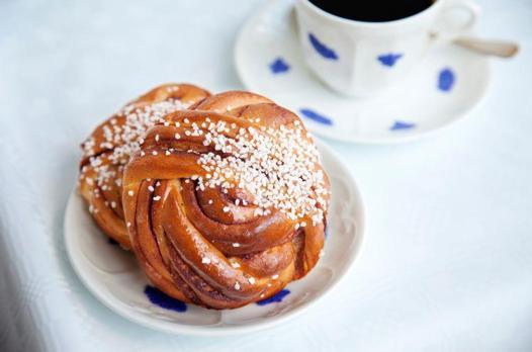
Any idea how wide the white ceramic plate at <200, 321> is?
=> That'd be about 15 cm.
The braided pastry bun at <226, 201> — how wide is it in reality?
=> It's about 11 cm across.
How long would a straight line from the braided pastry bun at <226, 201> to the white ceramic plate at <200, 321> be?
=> Roughly 7 cm in a straight line.
